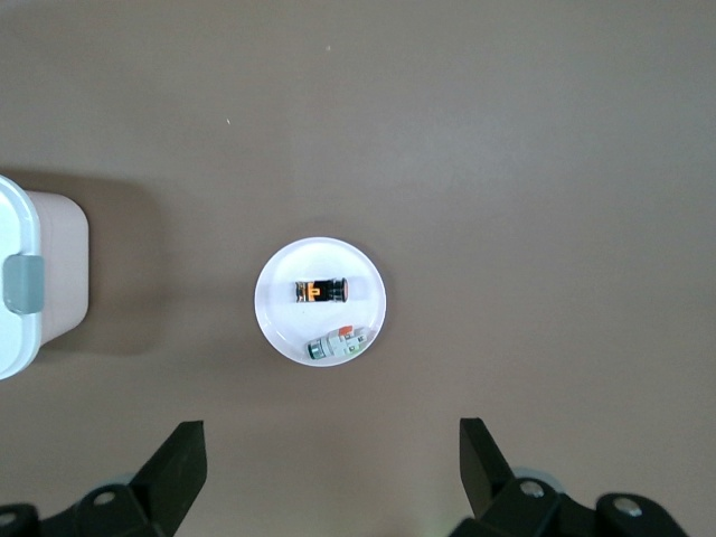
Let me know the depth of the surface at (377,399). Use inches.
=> 25.3 in.
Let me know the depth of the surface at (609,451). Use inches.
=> 25.4 in.
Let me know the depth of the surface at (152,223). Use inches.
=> 24.2 in.
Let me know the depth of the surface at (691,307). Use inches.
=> 24.1 in.
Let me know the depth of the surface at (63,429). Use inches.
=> 26.1 in.
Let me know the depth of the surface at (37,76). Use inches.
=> 23.2 in.
